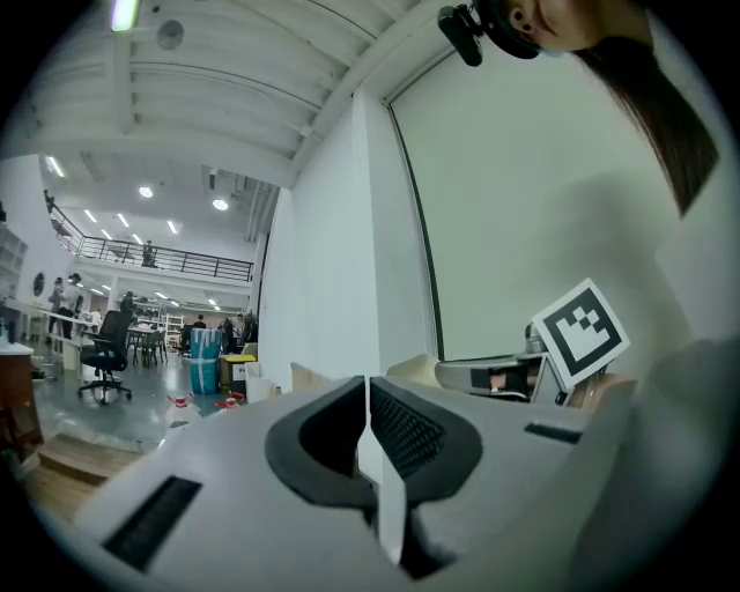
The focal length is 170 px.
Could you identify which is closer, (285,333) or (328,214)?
(328,214)

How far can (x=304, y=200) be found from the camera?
1178mm

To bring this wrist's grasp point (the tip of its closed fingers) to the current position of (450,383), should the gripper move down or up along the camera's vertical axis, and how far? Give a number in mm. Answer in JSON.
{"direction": "down", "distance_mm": 52}

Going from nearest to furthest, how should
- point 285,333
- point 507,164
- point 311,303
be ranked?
point 507,164
point 311,303
point 285,333

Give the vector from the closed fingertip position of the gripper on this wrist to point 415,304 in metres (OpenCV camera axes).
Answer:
(0.130, -0.018, 0.386)

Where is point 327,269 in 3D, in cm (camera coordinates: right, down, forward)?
(-16.0, -8.9, 67.6)

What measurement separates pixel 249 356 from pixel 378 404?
2681mm

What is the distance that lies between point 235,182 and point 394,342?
6.384 meters

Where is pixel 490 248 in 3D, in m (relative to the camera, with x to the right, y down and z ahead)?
(0.334, -0.122, 0.411)

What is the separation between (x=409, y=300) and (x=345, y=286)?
21.1cm

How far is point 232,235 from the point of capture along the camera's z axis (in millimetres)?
5139

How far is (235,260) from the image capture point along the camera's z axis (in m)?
5.146

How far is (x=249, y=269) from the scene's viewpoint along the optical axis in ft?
17.920

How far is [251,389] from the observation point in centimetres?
112.8

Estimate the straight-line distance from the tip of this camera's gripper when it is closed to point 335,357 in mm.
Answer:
478

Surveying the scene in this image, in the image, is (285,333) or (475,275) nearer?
(475,275)

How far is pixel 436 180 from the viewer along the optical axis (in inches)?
22.06

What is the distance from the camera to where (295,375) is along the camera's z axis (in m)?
0.792

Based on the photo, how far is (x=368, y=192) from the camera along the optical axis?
18.60 inches

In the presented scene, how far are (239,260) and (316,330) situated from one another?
21.008ft

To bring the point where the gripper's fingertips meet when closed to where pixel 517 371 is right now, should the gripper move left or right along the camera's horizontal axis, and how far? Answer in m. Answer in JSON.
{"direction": "right", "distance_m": 0.125}

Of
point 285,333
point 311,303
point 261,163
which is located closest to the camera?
point 311,303

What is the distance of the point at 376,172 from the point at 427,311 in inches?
19.15

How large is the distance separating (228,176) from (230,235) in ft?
6.994

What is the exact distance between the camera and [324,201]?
2.794 feet

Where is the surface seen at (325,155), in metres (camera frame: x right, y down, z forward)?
(-0.309, -0.992, 1.050)

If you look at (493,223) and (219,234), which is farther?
(219,234)
